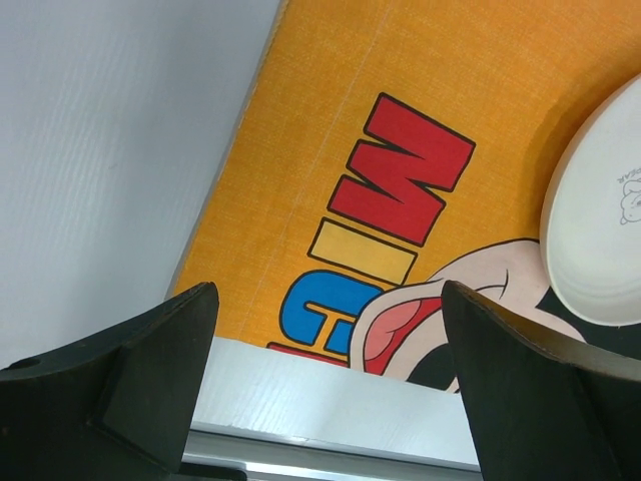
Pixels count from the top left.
### Where does the pale plate located at (591, 219) sit laterally compared with the fingertips in mm? Answer in JSON. Positive means right.
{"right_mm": 194}

### Determine the axial distance between the fingertips and the pale plate located at (591, 219). Measure in mm. Answer in JSON.
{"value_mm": 116}

